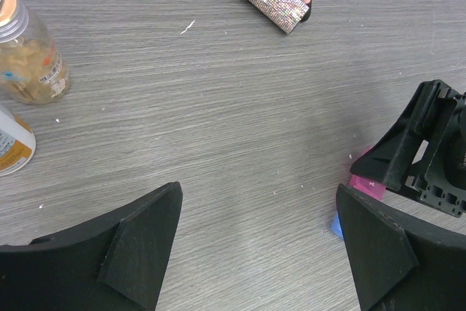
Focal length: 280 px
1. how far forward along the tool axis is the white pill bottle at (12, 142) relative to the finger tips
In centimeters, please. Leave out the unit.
4.8
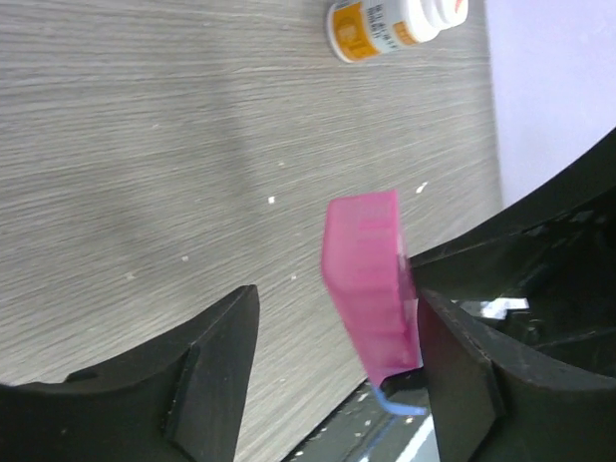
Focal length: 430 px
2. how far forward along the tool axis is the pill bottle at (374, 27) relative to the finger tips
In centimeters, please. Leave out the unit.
26.1
